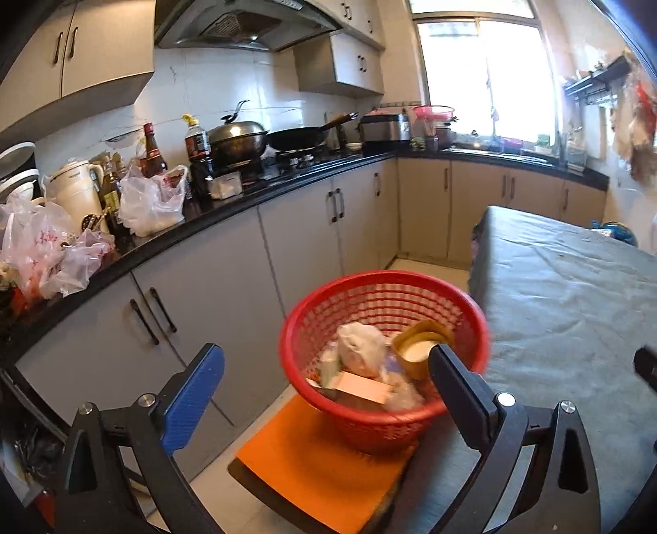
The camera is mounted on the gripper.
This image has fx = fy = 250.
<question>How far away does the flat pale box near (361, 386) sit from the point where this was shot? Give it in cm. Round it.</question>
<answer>24 cm</answer>
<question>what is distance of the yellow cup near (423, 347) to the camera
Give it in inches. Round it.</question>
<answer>11 in</answer>
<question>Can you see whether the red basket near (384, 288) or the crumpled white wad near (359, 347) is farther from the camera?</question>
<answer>the red basket</answer>
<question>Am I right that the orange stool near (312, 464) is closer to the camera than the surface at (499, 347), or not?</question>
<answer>no</answer>
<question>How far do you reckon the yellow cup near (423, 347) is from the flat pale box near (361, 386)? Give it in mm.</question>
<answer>101 mm</answer>
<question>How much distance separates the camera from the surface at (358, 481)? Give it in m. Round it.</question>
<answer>0.24 m</answer>
